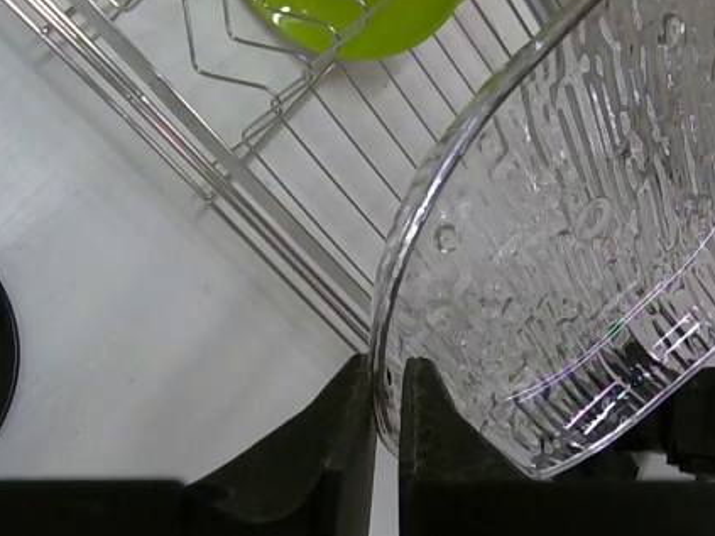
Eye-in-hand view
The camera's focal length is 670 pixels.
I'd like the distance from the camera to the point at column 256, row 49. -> That's 42.5 cm.
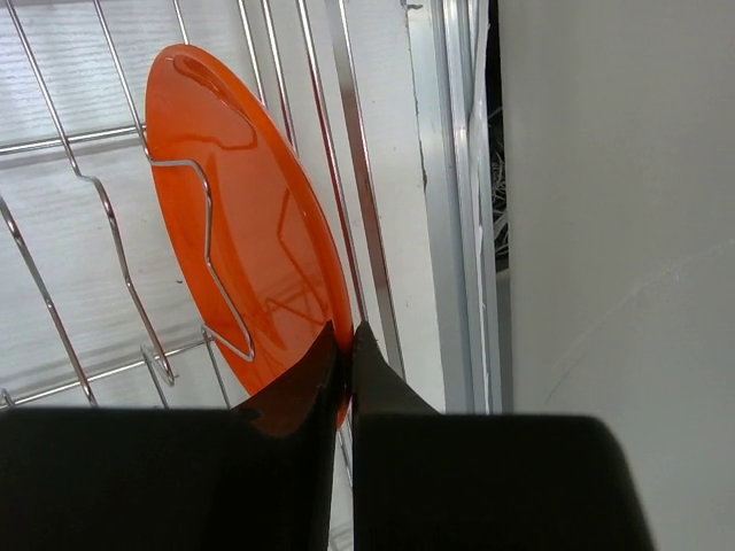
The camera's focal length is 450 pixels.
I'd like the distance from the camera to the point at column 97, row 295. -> That's 23.2 cm.
